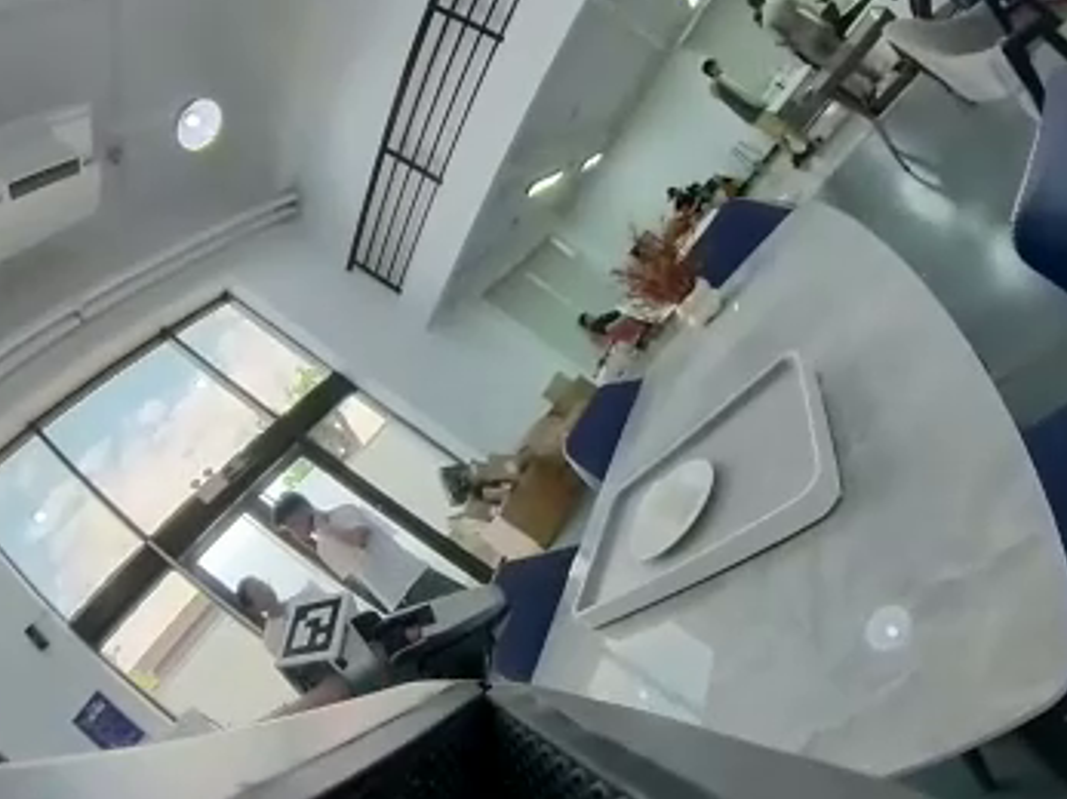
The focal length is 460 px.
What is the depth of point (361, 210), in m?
4.785
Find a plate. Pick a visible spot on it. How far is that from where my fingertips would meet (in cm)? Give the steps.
Where the fingertips would meet: at (455, 673), depth ~ 10.7 cm
Plate: at (678, 502), depth ~ 56.5 cm
Ahead = object depth - fingertip depth = 56.5 - 10.7 = 45.8 cm
Right of the fingertips ~ 25.3 cm
Down from the fingertips ~ 0.8 cm
Distance = sqrt(ahead**2 + right**2 + down**2) = sqrt(45.8**2 + 25.3**2 + 0.8**2) = 52.3 cm
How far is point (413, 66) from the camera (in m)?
3.497
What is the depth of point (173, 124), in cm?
340.2
